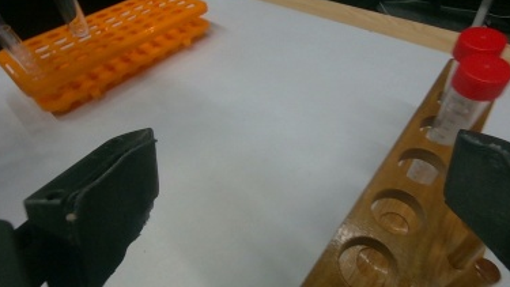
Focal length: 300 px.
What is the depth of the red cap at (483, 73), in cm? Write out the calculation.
Real size ≈ 2.1 cm
Edges: (471, 98), (492, 56)
Size in pixels = √((492 − 471)² + (98 − 56)²) = 47 px
Distance = focal length × real size / size in pixels = 300 × 2.1 / 47 = 13.4 cm
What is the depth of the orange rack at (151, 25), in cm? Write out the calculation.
Real size ≈ 23.7 cm
Edges: (19, 87), (206, 6)
Size in pixels = √((206 − 19)² + (87 − 6)²) = 204 px
Distance = focal length × real size / size in pixels = 300 × 23.7 / 204 = 34.9 cm
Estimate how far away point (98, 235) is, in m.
0.061
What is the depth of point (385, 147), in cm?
26.4
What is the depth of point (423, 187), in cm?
13.9
